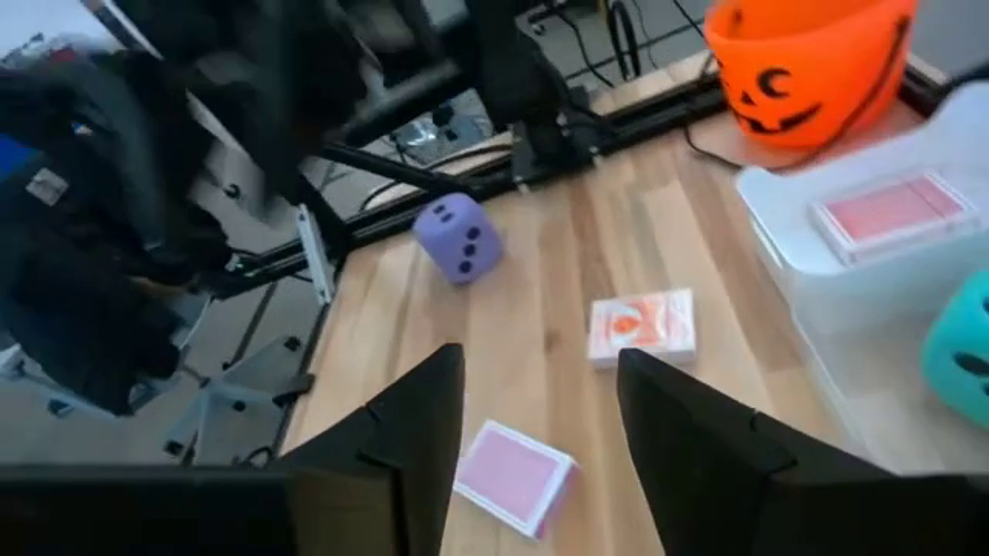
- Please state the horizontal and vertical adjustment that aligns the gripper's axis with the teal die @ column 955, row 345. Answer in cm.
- right: 24.4 centimetres, down: 7.5 centimetres
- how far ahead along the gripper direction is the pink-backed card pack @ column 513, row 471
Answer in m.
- 0.227 metres
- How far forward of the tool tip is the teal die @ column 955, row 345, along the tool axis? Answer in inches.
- 5.9 inches
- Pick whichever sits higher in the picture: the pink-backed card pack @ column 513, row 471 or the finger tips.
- the finger tips
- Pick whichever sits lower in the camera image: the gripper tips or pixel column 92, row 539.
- pixel column 92, row 539
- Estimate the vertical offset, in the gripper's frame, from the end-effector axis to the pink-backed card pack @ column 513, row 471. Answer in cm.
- down: 23.0 centimetres
